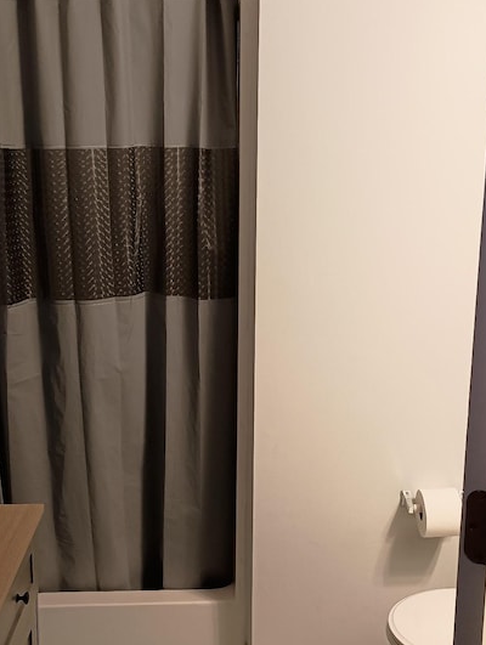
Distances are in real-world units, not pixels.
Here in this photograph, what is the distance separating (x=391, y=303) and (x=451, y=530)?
66cm

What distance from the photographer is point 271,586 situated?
260cm

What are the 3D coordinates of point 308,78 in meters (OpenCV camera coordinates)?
(0.17, -0.63, 2.35)

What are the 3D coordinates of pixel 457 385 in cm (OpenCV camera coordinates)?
(60, 18, 253)

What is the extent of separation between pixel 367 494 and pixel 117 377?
800 millimetres

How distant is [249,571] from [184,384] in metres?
0.59

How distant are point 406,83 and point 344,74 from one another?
6.5 inches

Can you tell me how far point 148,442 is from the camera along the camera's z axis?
8.94 feet

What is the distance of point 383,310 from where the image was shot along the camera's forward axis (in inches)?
97.6

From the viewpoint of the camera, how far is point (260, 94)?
92.3 inches

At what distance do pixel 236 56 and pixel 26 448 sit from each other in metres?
1.27

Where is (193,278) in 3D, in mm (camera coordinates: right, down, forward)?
(-141, -125, 2588)

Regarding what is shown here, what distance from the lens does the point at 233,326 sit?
2.61 metres

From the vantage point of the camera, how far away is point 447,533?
2503 millimetres

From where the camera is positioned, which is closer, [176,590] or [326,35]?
[326,35]

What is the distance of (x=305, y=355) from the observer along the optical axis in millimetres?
2485

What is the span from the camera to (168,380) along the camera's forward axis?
2.61 metres

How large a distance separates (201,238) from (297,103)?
0.46 m

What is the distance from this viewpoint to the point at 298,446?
2538 millimetres

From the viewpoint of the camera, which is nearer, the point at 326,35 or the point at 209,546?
the point at 326,35
